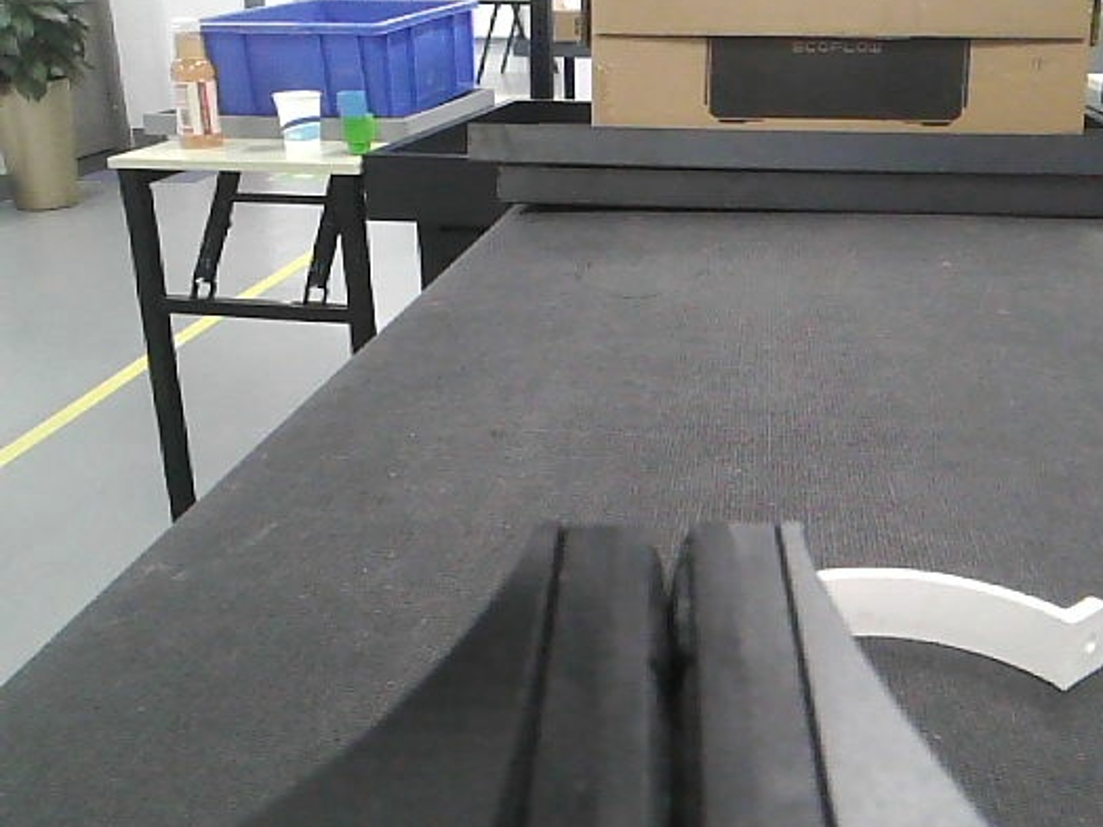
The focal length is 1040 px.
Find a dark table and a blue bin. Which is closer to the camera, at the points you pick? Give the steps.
Dark table: at (843, 367), depth ≈ 62.1 cm
Blue bin: at (337, 55), depth ≈ 158.9 cm
Depths: 62.1 < 158.9
Answer: dark table
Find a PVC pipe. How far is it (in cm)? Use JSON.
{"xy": [969, 613], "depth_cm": 36.3}
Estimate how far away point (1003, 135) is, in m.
0.98
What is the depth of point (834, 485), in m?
0.48
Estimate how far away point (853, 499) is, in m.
0.47
